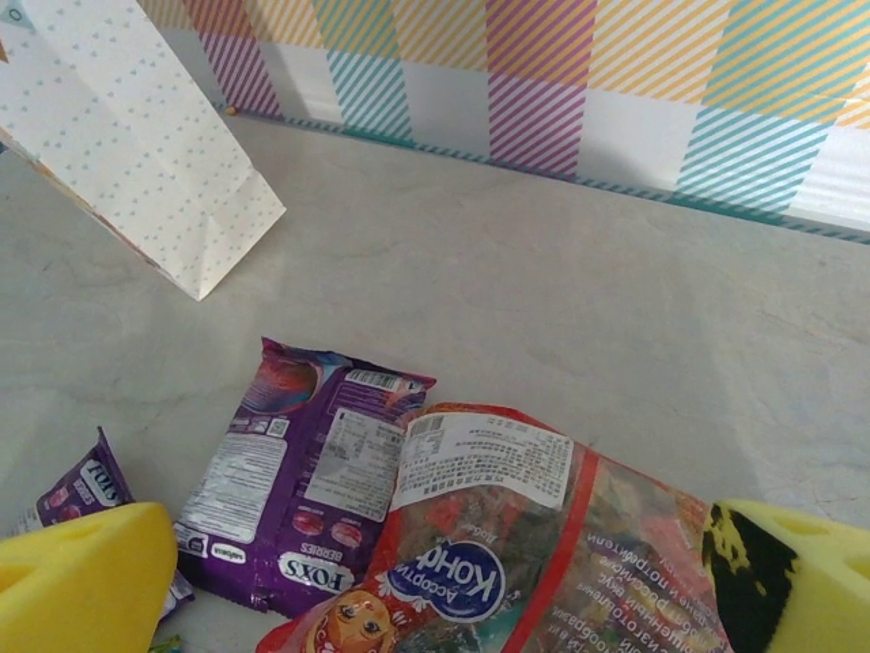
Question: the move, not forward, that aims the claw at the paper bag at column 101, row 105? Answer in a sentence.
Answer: Aiming the tool tip at the paper bag at column 101, row 105 without moving forward requires 20.5 centimetres to the left and 5.2 centimetres up.

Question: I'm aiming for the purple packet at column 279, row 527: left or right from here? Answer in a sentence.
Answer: To line up with the purple packet at column 279, row 527, the gripper must shift left.

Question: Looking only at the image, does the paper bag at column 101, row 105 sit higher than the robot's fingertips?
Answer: Yes.

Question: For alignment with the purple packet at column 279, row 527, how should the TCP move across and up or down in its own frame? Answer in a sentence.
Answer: The in-plane displacement from the gripper axis to the purple packet at column 279, row 527 amounts to 8.9 centimetres to the left and 16.7 centimetres down.

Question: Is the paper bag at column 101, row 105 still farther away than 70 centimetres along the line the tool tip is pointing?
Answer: No

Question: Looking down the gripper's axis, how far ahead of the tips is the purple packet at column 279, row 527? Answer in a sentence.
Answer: Along where the gripper points, the separation between its tips and the purple packet at column 279, row 527 is 15.7 centimetres.

